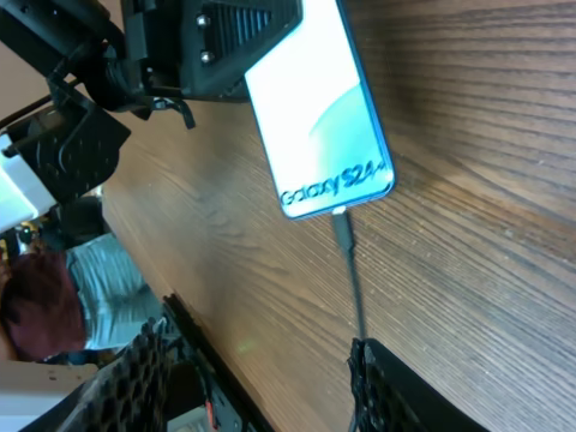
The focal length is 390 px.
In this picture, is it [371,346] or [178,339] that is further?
[178,339]

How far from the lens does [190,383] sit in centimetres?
49.3

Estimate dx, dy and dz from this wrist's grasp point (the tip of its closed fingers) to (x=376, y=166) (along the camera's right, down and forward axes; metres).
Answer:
(0.048, -0.058, 0.095)

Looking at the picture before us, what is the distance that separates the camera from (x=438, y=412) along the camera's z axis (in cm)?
6.1

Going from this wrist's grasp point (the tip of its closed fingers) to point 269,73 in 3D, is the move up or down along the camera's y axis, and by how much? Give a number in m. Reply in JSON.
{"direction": "up", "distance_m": 0.114}

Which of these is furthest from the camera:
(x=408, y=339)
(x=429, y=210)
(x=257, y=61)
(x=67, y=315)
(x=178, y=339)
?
(x=67, y=315)

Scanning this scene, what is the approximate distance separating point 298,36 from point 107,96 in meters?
0.173

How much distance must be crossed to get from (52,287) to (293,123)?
43.43 inches

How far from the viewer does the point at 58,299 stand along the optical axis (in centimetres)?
105.3

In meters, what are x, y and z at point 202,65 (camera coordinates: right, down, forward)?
(-0.051, -0.090, 0.228)

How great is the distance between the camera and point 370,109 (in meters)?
0.189

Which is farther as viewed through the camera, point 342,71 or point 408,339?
point 408,339

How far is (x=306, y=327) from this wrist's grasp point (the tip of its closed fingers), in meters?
0.296

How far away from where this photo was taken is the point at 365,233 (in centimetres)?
30.7

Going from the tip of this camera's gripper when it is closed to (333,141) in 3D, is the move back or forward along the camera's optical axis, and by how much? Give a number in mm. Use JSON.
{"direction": "forward", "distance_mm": 109}

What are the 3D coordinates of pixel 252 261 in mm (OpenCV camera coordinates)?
(-40, 50, 437)

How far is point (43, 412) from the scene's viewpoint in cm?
35.1

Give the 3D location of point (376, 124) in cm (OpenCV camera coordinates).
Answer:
(4.2, -4.4, 18.9)

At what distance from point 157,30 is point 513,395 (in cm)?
30.4

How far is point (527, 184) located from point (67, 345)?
1216mm

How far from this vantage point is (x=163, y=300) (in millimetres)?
630

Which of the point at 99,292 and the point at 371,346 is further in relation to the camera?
the point at 99,292

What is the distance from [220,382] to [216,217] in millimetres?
212

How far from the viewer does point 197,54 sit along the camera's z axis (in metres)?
0.228

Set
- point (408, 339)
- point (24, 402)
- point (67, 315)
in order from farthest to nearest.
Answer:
point (67, 315)
point (24, 402)
point (408, 339)

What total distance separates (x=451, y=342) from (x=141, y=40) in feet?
0.899

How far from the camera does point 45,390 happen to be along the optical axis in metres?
0.351
